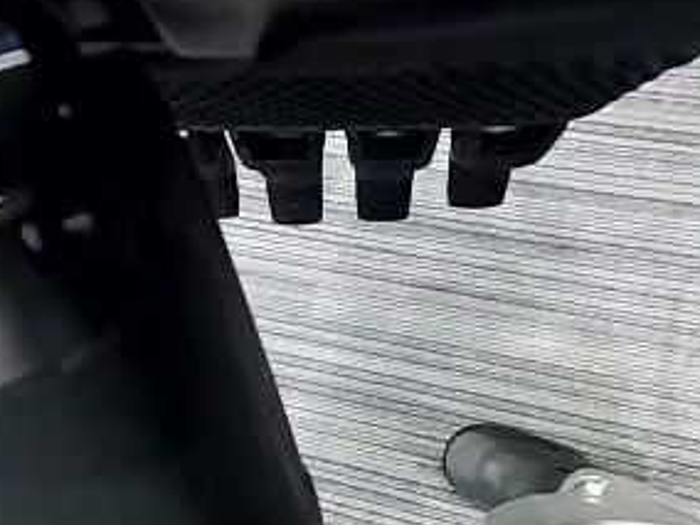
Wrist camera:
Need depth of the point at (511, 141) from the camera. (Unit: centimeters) The point at (511, 141) sits about 11.4 centimeters away.
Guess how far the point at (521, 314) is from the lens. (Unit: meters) The camera is 0.604 meters from the point at (521, 314).
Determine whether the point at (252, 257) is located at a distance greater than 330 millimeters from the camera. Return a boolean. True
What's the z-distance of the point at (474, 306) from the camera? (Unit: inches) I'd estimate 24.1 inches.
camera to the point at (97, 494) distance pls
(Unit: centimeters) Its depth is about 4.5 centimeters.
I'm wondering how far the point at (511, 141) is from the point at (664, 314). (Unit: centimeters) It's about 52.2 centimeters.
